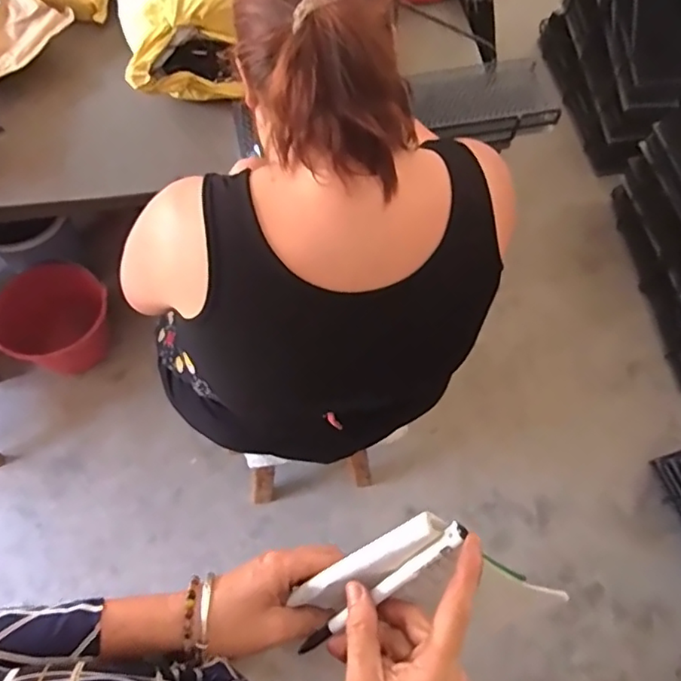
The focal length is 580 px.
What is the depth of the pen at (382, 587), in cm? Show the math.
Edge pixels: (300, 655), (463, 527)
Physical size across the line of sight ≈ 13.7 cm
Size in pixels = √((463 - 300)² + (655 - 527)²) = 207 px
Depth = focal length × physical size / size in pixels = 580 × 13.7 / 207 = 38.4 cm
